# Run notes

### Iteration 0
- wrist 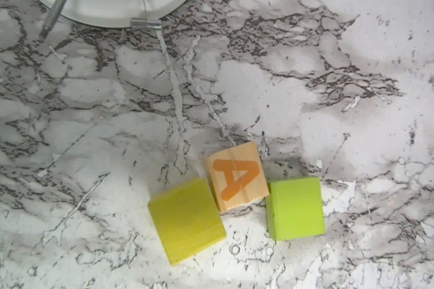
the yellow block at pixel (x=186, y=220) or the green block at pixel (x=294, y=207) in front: yellow block

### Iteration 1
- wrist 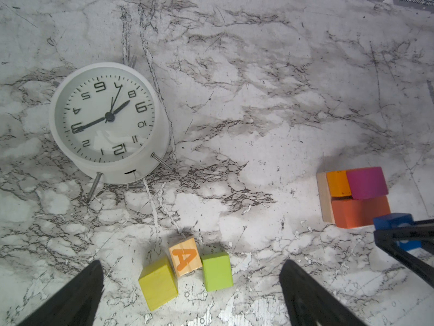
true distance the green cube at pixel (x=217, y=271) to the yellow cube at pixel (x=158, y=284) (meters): 0.06
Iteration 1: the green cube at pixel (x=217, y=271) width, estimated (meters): 0.03
